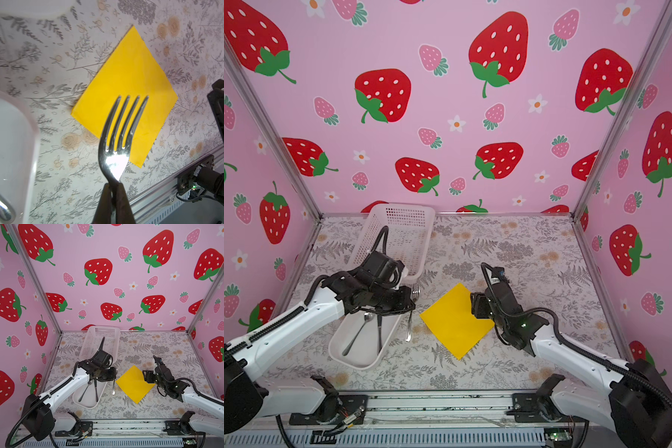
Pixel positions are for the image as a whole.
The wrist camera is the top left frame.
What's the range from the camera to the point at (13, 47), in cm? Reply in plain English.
In this image, the depth of the point at (13, 47) is roughly 16.6 centimeters.
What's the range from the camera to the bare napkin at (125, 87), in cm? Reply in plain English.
In this image, the depth of the bare napkin at (125, 87) is roughly 25.0 centimeters.
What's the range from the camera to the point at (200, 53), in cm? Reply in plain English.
In this image, the depth of the point at (200, 53) is roughly 35.4 centimeters.
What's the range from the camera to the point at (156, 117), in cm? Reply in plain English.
In this image, the depth of the point at (156, 117) is roughly 30.1 centimeters.
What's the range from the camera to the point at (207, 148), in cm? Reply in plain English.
In this image, the depth of the point at (207, 148) is roughly 44.8 centimeters.
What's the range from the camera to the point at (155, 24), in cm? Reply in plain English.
In this image, the depth of the point at (155, 24) is roughly 26.7 centimeters.
